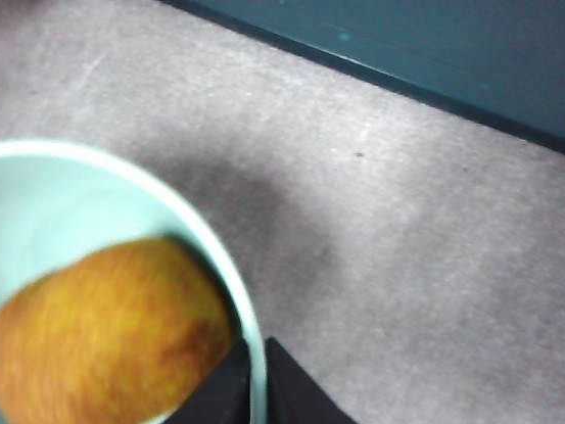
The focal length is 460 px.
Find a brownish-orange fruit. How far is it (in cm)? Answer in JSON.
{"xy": [102, 344], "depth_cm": 10.7}
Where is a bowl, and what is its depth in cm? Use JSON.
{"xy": [14, 209], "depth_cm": 15.0}
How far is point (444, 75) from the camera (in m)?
0.151
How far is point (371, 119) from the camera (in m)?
0.159
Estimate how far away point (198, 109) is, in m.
0.170
